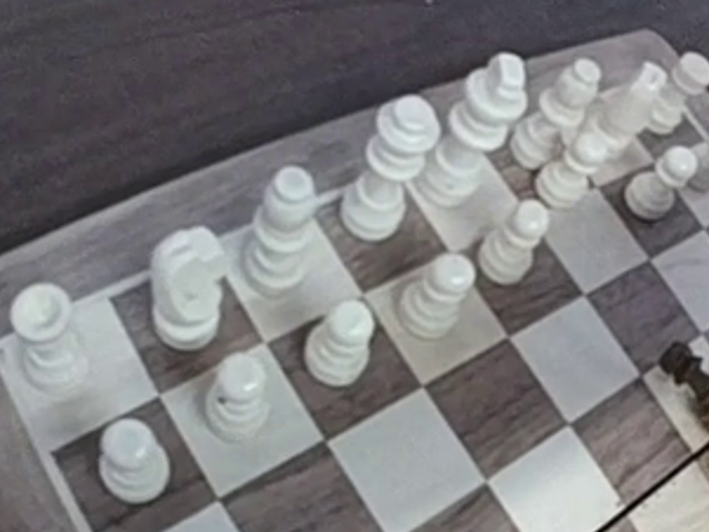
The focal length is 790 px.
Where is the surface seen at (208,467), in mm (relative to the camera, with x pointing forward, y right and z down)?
(185, -36, 47)

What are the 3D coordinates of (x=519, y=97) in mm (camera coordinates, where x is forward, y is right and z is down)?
(195, 41, -43)

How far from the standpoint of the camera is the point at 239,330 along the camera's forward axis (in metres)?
0.204

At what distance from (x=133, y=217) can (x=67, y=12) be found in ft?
0.364

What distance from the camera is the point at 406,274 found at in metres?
0.222

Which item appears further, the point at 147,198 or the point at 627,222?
the point at 627,222

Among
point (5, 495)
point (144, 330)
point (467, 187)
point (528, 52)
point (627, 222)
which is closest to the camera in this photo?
point (5, 495)

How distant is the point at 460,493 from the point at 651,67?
5.70 inches

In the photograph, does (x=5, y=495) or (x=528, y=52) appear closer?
(x=5, y=495)

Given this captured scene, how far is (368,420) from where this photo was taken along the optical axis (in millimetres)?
199

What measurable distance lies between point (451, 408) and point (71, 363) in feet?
0.320

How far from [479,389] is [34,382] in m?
0.115

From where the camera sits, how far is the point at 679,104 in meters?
0.265

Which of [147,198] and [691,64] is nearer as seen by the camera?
[147,198]

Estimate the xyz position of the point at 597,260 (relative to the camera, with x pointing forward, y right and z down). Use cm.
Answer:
(23.9, 7.5, -0.3)

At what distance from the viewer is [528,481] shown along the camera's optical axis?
0.199 m

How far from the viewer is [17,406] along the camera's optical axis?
0.183 metres

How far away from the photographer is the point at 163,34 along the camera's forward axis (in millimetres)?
277

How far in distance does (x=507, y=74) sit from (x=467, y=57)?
115mm

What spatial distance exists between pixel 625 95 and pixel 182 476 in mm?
172

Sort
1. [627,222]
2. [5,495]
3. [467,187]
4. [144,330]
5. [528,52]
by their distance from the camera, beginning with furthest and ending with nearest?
[528,52] → [627,222] → [467,187] → [144,330] → [5,495]

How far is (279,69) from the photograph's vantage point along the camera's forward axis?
28.0cm

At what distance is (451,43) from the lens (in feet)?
0.998
